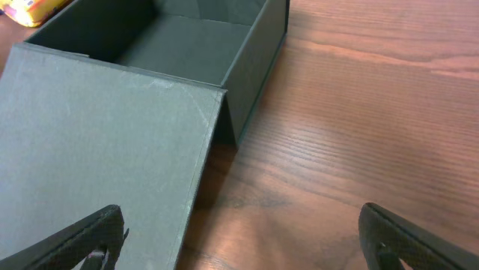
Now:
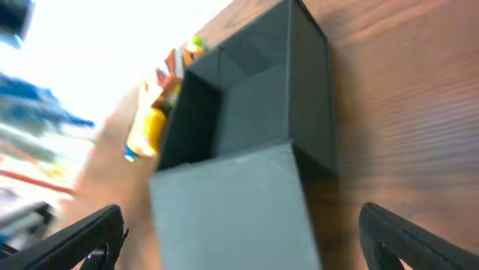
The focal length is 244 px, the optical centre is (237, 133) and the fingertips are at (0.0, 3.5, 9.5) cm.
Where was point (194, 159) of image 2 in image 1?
[96, 56]
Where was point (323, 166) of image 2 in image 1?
[234, 133]
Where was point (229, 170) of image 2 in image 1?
[139, 86]
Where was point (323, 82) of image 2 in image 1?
[266, 64]
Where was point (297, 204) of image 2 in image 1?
[199, 153]
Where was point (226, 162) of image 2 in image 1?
[139, 76]
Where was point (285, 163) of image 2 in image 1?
[208, 109]
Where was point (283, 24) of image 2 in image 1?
out of view
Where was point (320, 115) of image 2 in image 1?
[252, 89]
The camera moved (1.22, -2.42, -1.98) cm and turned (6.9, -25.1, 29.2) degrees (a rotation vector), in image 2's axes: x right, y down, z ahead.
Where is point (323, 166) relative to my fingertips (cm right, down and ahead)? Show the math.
Match in image 1: (234, 133)
Lens distortion: small
Corrected for the turn = (234, 133) rotated by (-6.9, 25.1, -29.2) degrees = (351, 136)
Shift in y = 136 − 166 = -30 px
Pixels from centre = 136 − 133 = 3 px
Depth = (focal length × move down − pixels from centre × move ahead) / shift = (244 × (-2.42) − 3 × (-1.98)) / (-30) = (-590.48 − (-5.94)) / (-30) = -584.54 / (-30) = 19.5 cm
Right of the camera = (x − centre x) × depth / focal length = (323 − 237) × 19.5 / 244 = 6.9 cm
Down from the camera = (y − centre y) × depth / focal length = (166 − 133) × 19.5 / 244 = 2.6 cm
From the fingertips = (right, down, depth) − fingertips = (6.9, 2.6, 19.5) − (0.0, 3.5, 9.5) = (6.9, -0.9, 10.0) cm
Is that point where the fingertips would close? no
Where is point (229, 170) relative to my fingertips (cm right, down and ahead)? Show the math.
Match in image 1: (139, 86)
Lens distortion: small
Corrected for the turn = (139, 86) rotated by (-6.9, 25.1, -29.2) degrees = (245, 141)
Shift in y = 141 − 170 = -29 px
Pixels from centre = 141 − 133 = 8 px
Depth = (focal length × move down − pixels from centre × move ahead) / shift = (244 × (-2.42) − 8 × (-1.98)) / (-29) = (-590.48 − (-15.84)) / (-29) = -574.64 / (-29) = 19.8 cm
Right of the camera = (x − centre x) × depth / focal length = (229 − 237) × 19.8 / 244 = -0.6 cm
Down from the camera = (y − centre y) × depth / focal length = (170 − 133) × 19.8 / 244 = 3.0 cm
From the fingertips = (right, down, depth) − fingertips = (-0.6, 3.0, 19.8) − (0.0, 3.5, 9.5) = (-0.6, -0.5, 10.3) cm
Is that point where the fingertips would close? no
